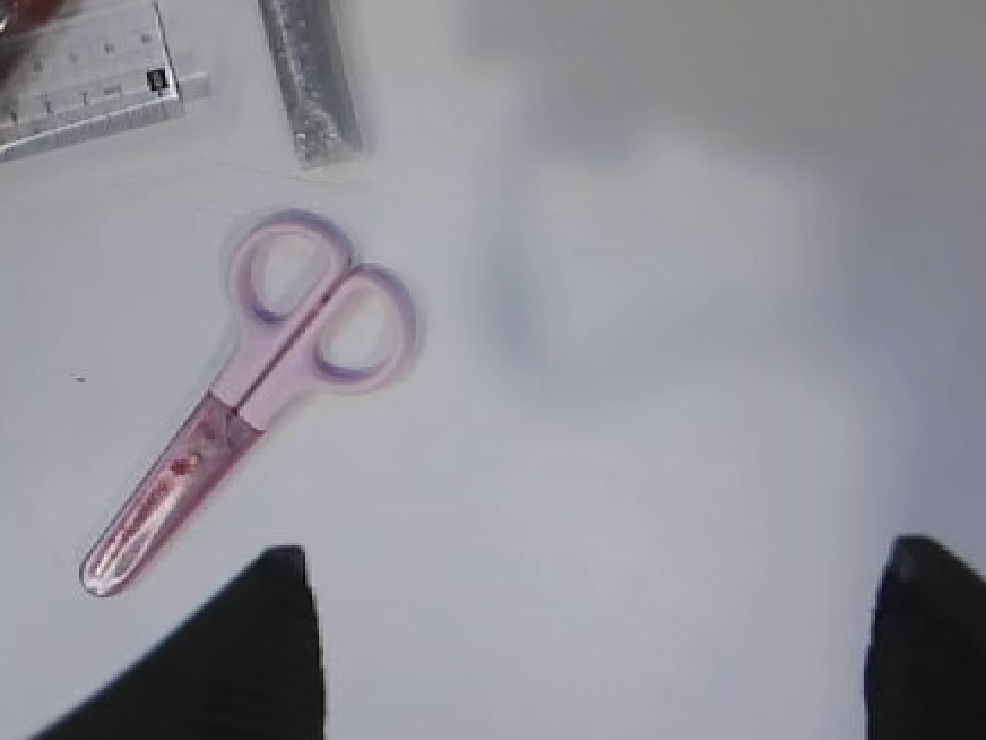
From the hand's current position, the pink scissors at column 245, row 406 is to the left.
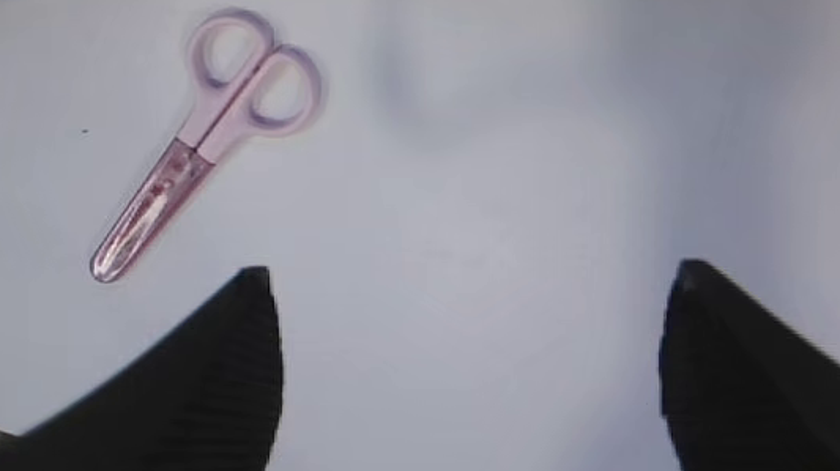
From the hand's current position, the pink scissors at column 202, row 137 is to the left.
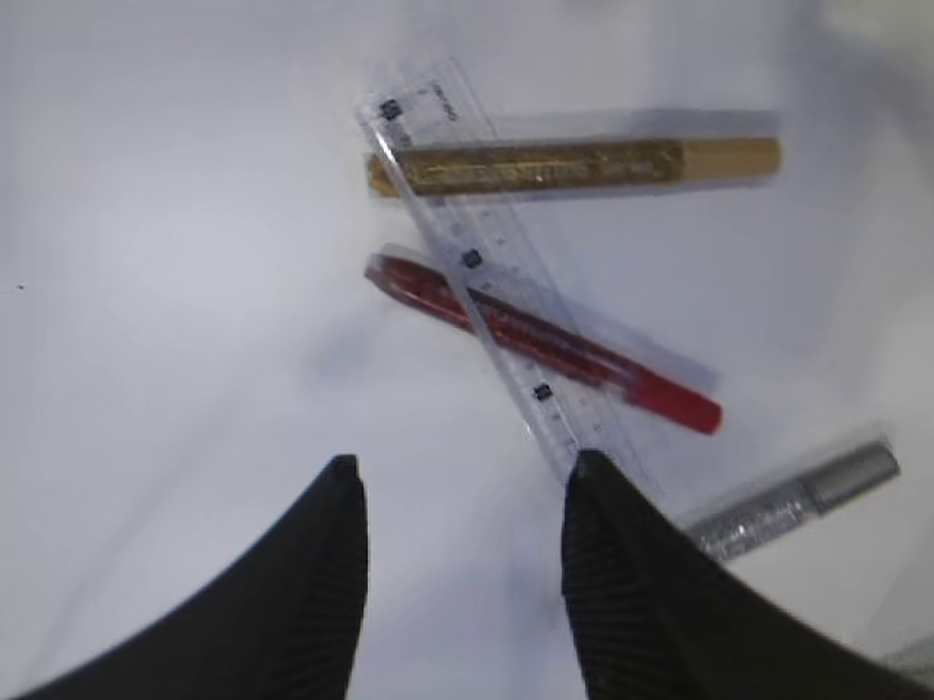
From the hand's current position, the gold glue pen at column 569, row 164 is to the right.
